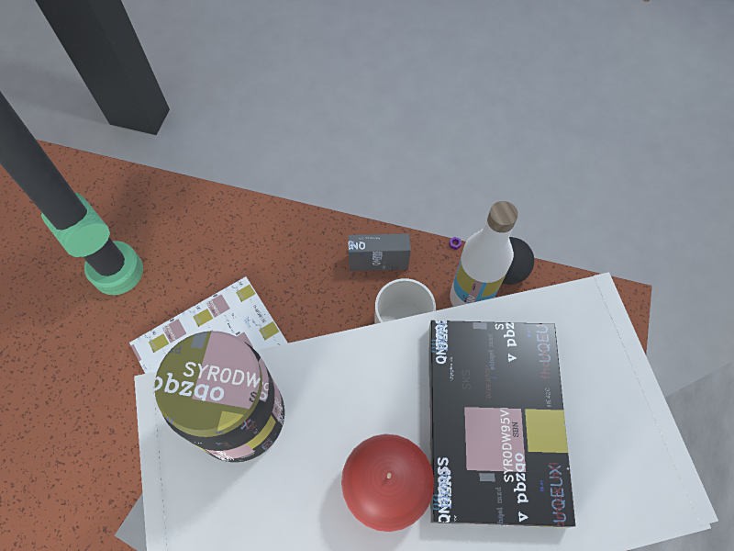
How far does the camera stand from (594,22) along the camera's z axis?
7.144 feet

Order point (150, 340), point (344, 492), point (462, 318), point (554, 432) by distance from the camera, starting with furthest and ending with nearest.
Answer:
point (150, 340)
point (462, 318)
point (554, 432)
point (344, 492)

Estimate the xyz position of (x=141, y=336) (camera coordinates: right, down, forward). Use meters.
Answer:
(-0.305, 0.083, 0.823)

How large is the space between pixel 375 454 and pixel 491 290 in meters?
0.39

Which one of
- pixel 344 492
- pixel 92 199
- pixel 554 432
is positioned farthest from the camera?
pixel 92 199

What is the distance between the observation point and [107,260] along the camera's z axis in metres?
0.81

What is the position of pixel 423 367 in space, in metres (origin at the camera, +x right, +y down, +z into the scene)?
(0.048, 0.079, 0.521)

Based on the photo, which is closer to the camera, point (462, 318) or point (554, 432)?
point (554, 432)

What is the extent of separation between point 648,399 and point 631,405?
0.01 meters

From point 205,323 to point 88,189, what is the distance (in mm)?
308

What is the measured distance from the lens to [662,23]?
7.135 feet

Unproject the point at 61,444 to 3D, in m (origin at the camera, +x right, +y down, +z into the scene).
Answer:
(-0.390, 0.217, 0.777)

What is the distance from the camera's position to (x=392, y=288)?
80.0cm

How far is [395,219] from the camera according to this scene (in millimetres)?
1838

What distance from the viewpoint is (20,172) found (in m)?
0.62

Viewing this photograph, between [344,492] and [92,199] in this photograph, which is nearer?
[344,492]

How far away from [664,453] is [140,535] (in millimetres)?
523

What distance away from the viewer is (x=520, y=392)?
489 millimetres

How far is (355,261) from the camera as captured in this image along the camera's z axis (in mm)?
849

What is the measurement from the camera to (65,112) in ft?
6.60

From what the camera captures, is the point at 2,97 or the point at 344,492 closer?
the point at 344,492

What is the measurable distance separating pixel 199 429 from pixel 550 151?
69.78 inches

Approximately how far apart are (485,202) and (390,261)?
1.08 meters
